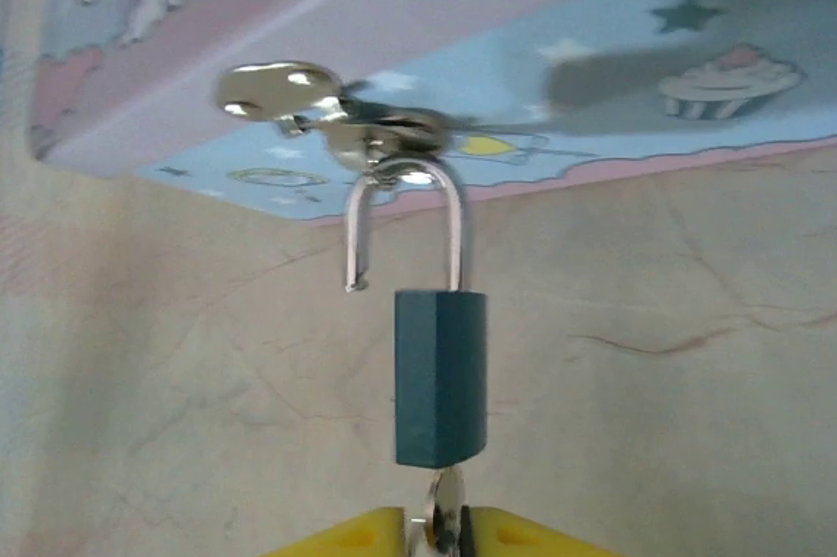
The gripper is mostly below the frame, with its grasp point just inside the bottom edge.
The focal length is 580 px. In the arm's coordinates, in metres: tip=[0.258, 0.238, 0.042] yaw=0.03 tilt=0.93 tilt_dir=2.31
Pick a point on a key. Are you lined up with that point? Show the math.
Key: at (442, 508)
Where the gripper would land if it went straight down: (540, 515)
Offset right in the picture ≈ 0.006 m, ignoring height (the point only appears left of the landing spot because of the viewpoint)
Offset up in the picture ≈ 0.005 m
Picture right, in the arm's axes = (cos(yaw), sin(yaw)) = (cos(0.03), sin(0.03)) = (1.000, 0.030)
Picture up, in the arm's axes = (-sin(yaw), cos(yaw)) = (-0.030, 1.000)
Move = offset right × picture right + offset up × picture up = 0.006 × (1.000, 0.030) + 0.005 × (-0.030, 1.000) = (0.006, 0.005) m
Goal = tip + move = (0.258, 0.238) + (0.006, 0.005) = (0.264, 0.243) m
Distance to move = √(0.006² + 0.005²) = 0.008 m
Lined up (within 0.02 m)? 0.008 < 0.02, so yes
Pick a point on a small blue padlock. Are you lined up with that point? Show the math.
Small blue padlock: at (441, 379)
Where the gripper would land if it went straight down: (540, 515)
Offset right in the picture ≈ 0.015 m, ignoring height (the point only appears left of the landing spot because of the viewpoint)
Offset up in the picture ≈ 0.024 m
Picture right, in the arm's axes = (cos(yaw), sin(yaw)) = (cos(0.03), sin(0.03)) = (1.000, 0.030)
Picture up, in the arm's axes = (-sin(yaw), cos(yaw)) = (-0.030, 1.000)
Move = offset right × picture right + offset up × picture up = 0.015 × (1.000, 0.030) + 0.024 × (-0.030, 1.000) = (0.014, 0.024) m
Goal = tip + move = (0.258, 0.238) + (0.014, 0.024) = (0.272, 0.262) m
Distance to move = √(0.014² + 0.024²) = 0.028 m
Lined up (within 0.02 m)? 0.028 ≥ 0.02, so no
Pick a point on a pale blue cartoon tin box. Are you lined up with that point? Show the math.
Pale blue cartoon tin box: at (580, 85)
Where the gripper would land if it went straight down: (540, 515)
Offset right in the picture ≈ 0.033 m
Offset up in the picture ≈ 0.063 m
Picture right, in the arm's axes = (cos(yaw), sin(yaw)) = (cos(0.03), sin(0.03)) = (1.000, 0.030)
Picture up, in the arm's axes = (-sin(yaw), cos(yaw)) = (-0.030, 1.000)
Move = offset right × picture right + offset up × picture up = 0.033 × (1.000, 0.030) + 0.063 × (-0.030, 1.000) = (0.031, 0.064) m
Goal = tip + move = (0.258, 0.238) + (0.031, 0.064) = (0.289, 0.302) m
Distance to move = √(0.031² + 0.064²) = 0.071 m
Lined up (within 0.02 m)? 0.071 ≥ 0.02, so no
